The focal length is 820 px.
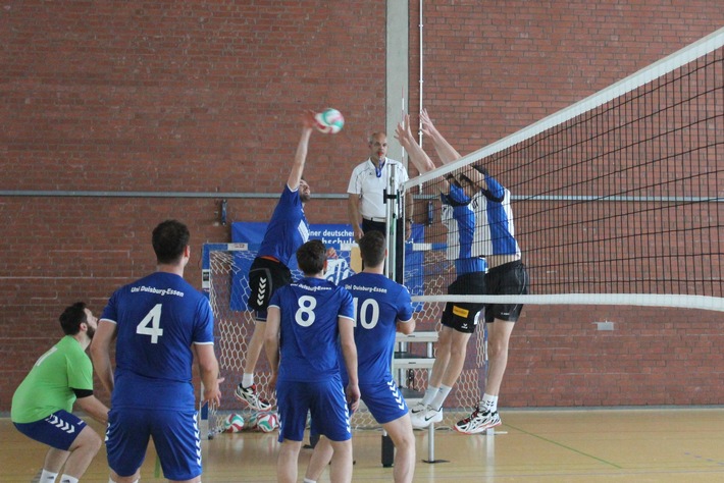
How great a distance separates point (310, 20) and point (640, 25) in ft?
17.1

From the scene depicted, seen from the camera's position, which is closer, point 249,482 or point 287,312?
point 287,312

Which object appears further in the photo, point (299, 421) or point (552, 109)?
point (552, 109)

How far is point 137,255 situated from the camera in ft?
39.2

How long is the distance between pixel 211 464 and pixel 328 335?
3549mm

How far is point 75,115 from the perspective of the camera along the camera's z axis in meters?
12.0

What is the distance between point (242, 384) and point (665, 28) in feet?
29.4

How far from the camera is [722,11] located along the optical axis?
12953mm

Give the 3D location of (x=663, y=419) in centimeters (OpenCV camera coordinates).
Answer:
(428, 253, 1158)

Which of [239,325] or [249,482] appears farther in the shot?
[239,325]

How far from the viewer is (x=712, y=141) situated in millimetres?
12938

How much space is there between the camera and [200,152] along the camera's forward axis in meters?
12.1

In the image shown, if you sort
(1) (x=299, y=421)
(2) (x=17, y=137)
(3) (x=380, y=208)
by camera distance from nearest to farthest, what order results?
(1) (x=299, y=421) → (3) (x=380, y=208) → (2) (x=17, y=137)

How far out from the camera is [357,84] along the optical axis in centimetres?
1241

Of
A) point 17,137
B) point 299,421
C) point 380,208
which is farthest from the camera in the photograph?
point 17,137

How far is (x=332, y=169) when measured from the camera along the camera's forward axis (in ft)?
40.5

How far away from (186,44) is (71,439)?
7.37 meters

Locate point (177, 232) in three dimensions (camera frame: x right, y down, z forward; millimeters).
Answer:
(-1035, -49, 4586)

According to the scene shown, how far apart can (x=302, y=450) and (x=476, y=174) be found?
3.96 metres

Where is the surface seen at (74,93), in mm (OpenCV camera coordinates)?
(-4218, -2180, 11984)

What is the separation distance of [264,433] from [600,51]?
7736 mm

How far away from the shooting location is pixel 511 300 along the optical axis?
638cm

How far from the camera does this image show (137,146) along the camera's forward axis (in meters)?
12.1
